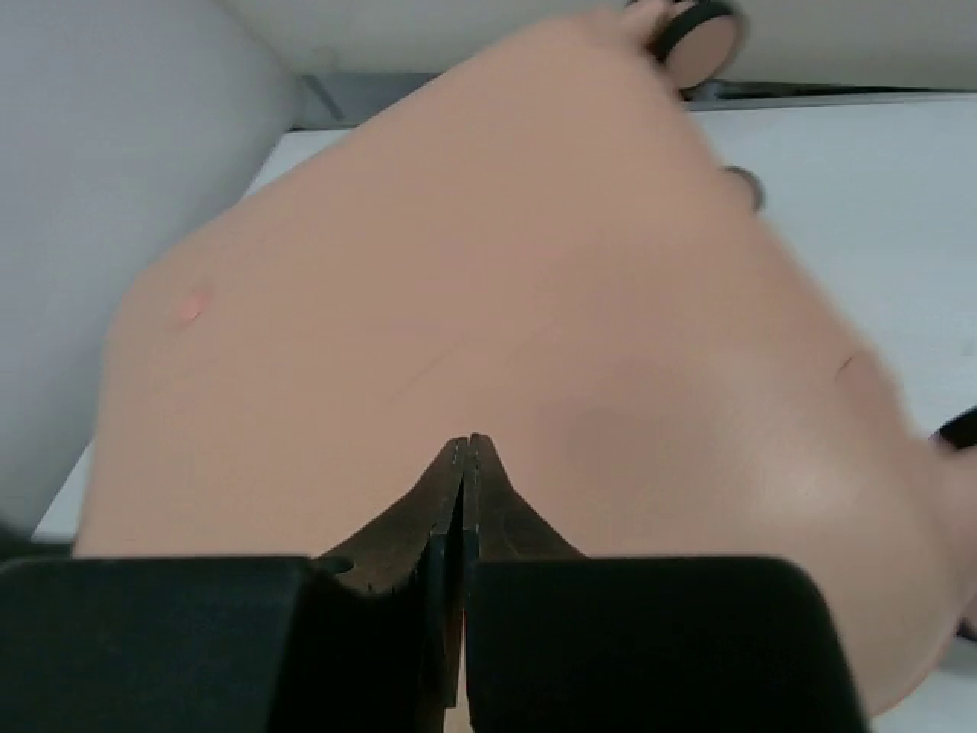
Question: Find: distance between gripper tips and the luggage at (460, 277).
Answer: 132 mm

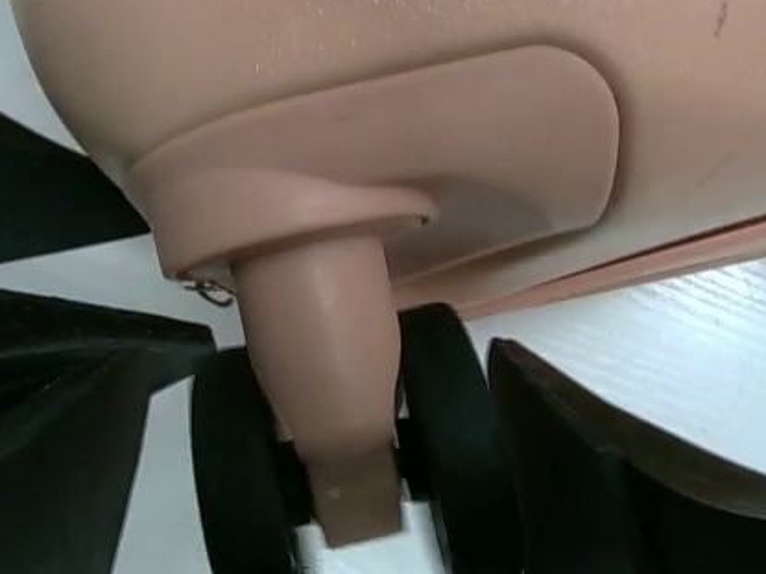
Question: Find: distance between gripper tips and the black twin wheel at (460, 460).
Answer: 46 mm

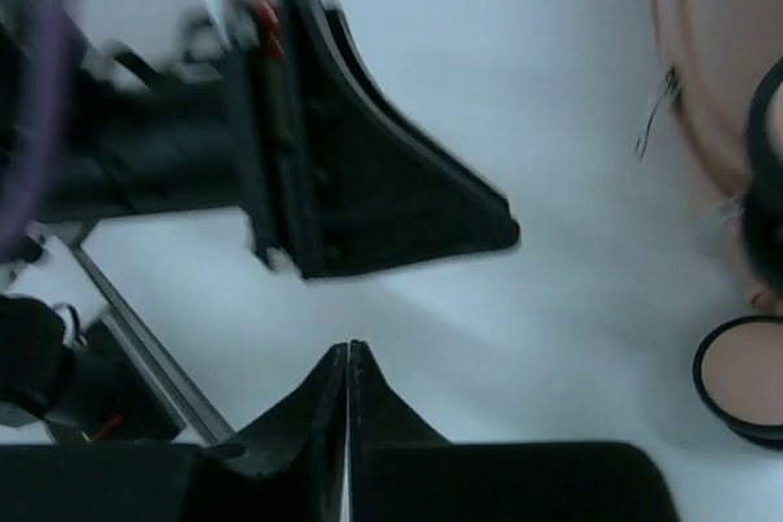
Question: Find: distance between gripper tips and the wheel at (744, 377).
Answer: 220 mm

